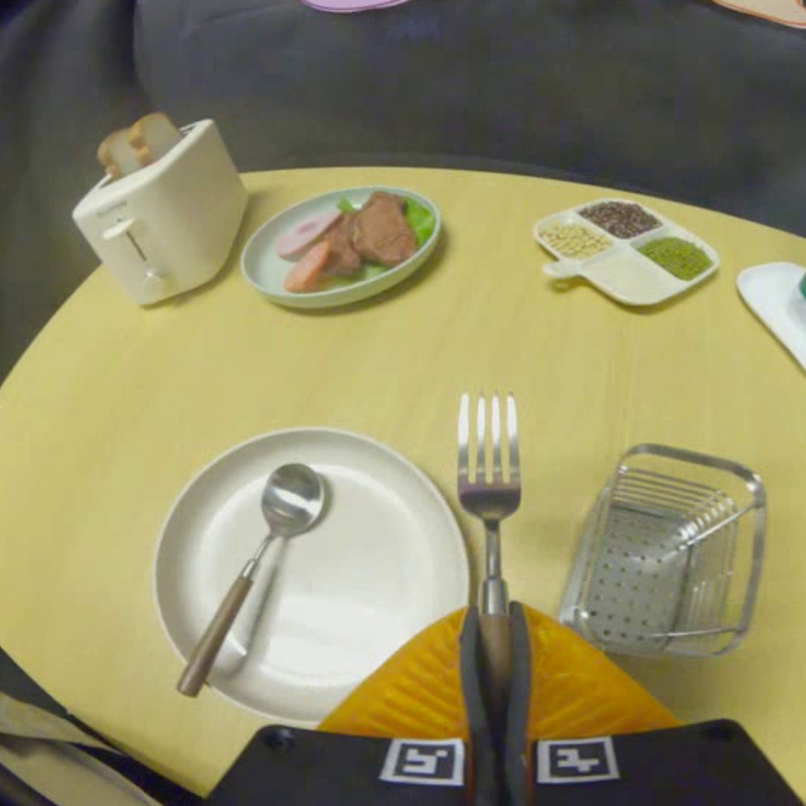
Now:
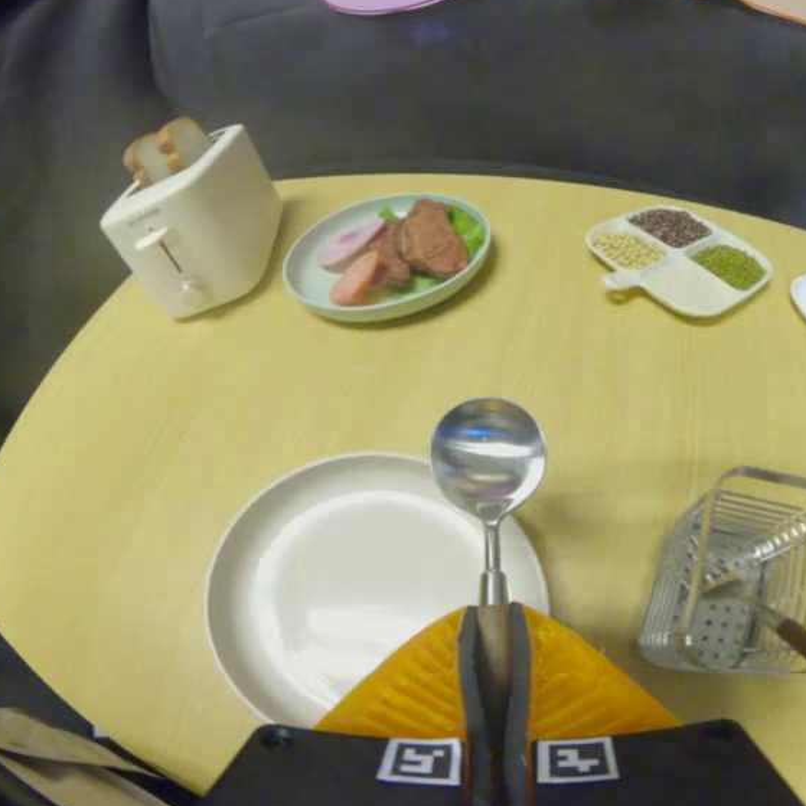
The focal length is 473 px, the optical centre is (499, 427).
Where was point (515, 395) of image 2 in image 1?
[452, 380]
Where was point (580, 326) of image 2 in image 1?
[521, 314]
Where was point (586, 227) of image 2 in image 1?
[535, 218]
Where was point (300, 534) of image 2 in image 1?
[243, 508]
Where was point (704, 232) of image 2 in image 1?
[653, 225]
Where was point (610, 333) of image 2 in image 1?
[550, 321]
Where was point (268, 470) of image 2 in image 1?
[218, 449]
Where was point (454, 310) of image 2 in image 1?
[400, 298]
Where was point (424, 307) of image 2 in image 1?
[371, 294]
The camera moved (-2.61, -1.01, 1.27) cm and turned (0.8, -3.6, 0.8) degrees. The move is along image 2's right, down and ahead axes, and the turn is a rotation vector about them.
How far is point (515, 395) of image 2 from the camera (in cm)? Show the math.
Same point in image 1: (452, 380)
Lens distortion: small
Without the rotation = (452, 380) rotated by (-0.8, 3.6, -0.8) degrees = (481, 387)
Disparity in x = 481 - 515 = -34 px
Pixels from centre = 481 - 499 = -18 px
Depth = (focal length * move right - pixels from centre * move ahead) / disparity = (473 * (-2.61) - (-18) * 1.27) / (-34) = (-1234.53 - (-22.86)) / (-34) = -1211.67 / (-34) = 35.6 cm
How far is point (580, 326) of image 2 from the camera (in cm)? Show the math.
Same point in image 1: (521, 314)
Lens distortion: too large to triangulate
Depth by eye ≈ 38.5 cm
